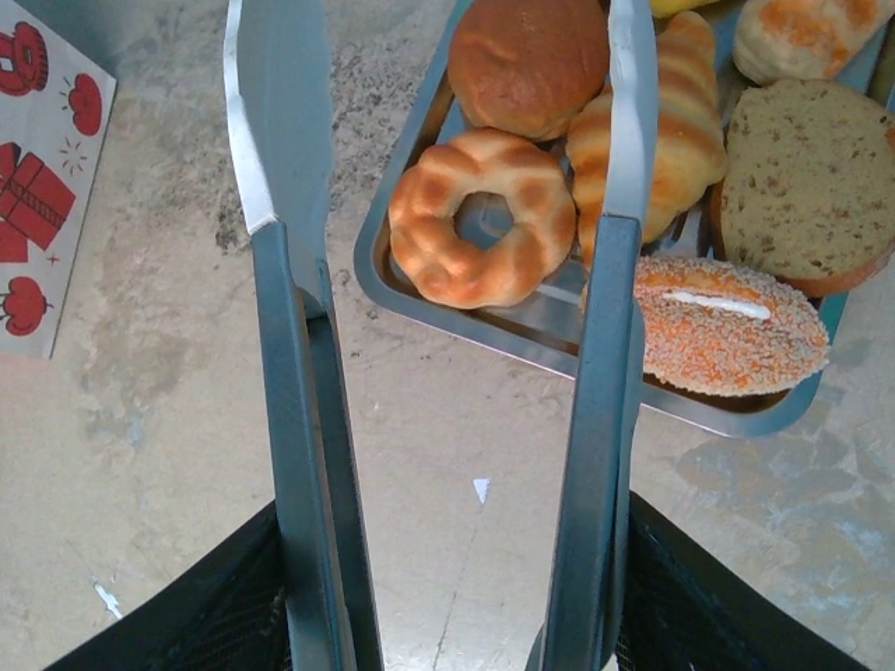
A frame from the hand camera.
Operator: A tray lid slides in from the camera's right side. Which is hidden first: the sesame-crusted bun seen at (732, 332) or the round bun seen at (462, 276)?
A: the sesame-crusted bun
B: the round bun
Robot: A
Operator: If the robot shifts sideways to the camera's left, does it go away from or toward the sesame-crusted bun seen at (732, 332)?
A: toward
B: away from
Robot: B
